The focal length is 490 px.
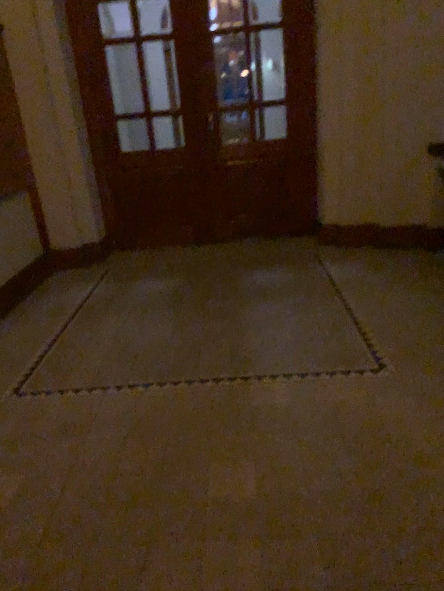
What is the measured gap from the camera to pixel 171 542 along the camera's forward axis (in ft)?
5.70

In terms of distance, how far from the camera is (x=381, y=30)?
418 centimetres

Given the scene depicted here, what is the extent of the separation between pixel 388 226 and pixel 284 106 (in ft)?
5.26

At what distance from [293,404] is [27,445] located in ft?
4.29

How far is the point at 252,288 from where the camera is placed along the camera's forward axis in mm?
4078

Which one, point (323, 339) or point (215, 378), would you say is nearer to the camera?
point (215, 378)

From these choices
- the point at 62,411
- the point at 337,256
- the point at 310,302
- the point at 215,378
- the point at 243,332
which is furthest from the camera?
the point at 337,256

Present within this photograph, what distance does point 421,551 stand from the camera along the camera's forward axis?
1.61 m

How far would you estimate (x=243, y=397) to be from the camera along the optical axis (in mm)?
2578

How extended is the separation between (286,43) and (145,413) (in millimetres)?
3878

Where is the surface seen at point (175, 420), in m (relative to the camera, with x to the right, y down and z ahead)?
(-0.22, 0.65, 2.43)

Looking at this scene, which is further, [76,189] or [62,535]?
[76,189]

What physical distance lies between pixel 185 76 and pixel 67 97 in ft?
3.84

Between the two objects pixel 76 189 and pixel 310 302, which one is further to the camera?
pixel 76 189

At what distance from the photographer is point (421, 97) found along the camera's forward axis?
4.25 meters

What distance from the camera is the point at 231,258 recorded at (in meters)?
4.93

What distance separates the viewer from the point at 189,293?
13.4 feet

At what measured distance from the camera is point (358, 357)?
2848mm

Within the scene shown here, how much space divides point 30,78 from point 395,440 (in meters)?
4.29

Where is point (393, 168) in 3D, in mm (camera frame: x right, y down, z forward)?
(1590, -1115, 4523)

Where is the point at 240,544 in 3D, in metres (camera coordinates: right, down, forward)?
(0.07, 0.89, 1.71)

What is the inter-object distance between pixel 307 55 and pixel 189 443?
3.94m

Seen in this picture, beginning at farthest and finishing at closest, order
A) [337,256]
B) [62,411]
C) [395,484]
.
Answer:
[337,256]
[62,411]
[395,484]
